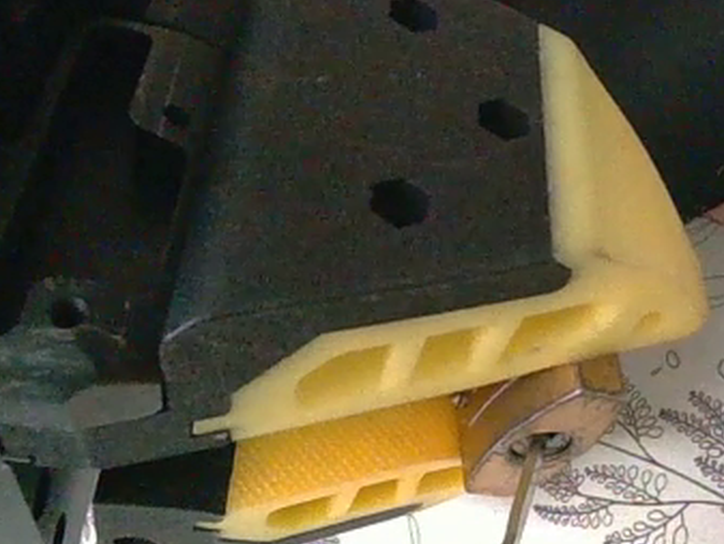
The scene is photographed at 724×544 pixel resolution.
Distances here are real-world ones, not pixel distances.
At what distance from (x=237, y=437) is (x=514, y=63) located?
0.051 metres

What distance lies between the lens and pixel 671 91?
0.152m

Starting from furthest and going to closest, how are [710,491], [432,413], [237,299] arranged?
1. [710,491]
2. [432,413]
3. [237,299]

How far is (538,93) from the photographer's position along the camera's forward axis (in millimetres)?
92

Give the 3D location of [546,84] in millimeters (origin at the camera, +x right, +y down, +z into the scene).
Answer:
(21, -21, 93)

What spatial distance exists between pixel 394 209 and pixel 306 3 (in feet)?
0.087

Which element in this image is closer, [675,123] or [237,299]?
[237,299]

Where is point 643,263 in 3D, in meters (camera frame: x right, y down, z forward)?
(0.030, -0.001, 0.085)

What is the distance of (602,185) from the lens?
3.41 inches

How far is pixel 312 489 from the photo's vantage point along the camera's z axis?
11.1 centimetres

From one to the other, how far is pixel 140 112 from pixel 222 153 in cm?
1.2

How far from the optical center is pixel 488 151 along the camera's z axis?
0.278 ft

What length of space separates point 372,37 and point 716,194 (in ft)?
0.362

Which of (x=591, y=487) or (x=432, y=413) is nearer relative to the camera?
(x=432, y=413)

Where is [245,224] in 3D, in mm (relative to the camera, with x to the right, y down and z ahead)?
(-10, -4, 73)

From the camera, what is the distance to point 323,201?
0.076 metres

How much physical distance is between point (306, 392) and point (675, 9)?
0.099 meters

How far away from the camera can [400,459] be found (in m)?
0.114

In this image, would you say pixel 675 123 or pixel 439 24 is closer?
pixel 439 24

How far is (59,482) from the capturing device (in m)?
0.104

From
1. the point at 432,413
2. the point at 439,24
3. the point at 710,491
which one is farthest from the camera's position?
the point at 710,491

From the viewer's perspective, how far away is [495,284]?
0.077m

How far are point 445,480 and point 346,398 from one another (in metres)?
0.040
